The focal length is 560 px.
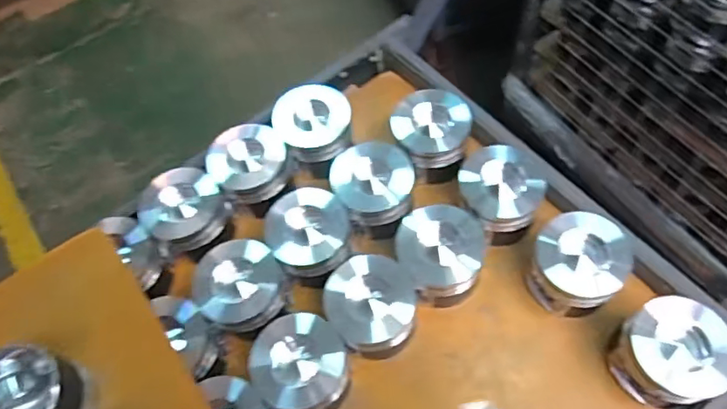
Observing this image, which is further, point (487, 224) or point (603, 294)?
point (487, 224)

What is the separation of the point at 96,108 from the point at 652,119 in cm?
164.8

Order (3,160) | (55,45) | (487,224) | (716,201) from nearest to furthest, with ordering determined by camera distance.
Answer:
1. (487,224)
2. (716,201)
3. (3,160)
4. (55,45)

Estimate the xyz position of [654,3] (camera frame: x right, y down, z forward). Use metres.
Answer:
(0.525, -0.363, 0.982)

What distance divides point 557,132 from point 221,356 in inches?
40.75

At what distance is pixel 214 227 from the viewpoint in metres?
0.824

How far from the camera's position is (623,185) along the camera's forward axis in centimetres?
133.0

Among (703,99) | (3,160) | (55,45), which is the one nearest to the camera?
(703,99)

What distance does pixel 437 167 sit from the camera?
84.7 centimetres

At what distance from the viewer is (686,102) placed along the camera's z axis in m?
1.046

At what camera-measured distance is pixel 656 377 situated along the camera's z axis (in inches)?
24.89

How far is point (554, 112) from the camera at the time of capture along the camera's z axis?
55.15 inches

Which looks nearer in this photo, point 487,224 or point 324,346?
point 324,346

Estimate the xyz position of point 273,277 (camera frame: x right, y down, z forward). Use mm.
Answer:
(-124, 101, 775)

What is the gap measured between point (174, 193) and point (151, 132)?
110.8cm

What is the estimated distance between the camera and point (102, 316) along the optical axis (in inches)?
28.78

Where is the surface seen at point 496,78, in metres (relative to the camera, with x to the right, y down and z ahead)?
(0.401, -0.382, 1.662)

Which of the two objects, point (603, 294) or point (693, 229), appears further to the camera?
point (693, 229)

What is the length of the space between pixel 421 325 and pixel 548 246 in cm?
20.0

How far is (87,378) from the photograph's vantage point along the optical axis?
26.36 inches

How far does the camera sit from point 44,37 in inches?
81.41

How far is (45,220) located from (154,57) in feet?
2.051

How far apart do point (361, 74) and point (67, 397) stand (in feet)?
2.116
